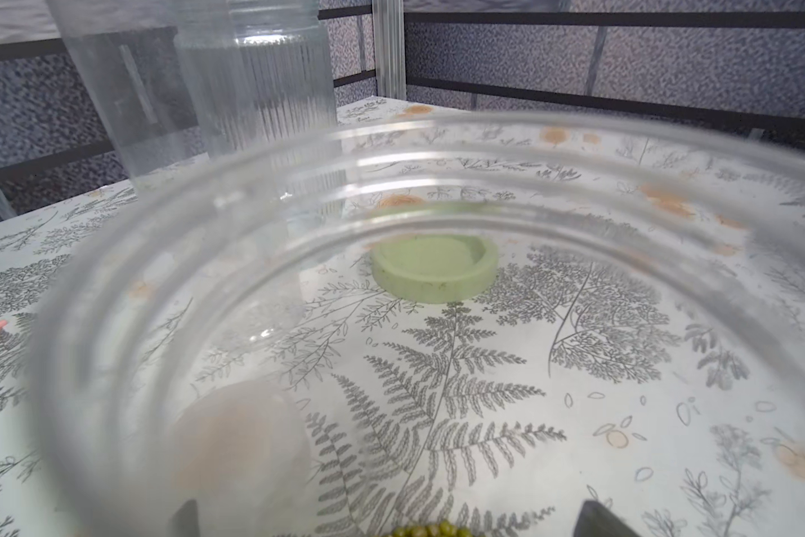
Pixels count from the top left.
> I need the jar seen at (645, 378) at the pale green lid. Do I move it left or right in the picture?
left
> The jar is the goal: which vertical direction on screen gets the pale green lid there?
down
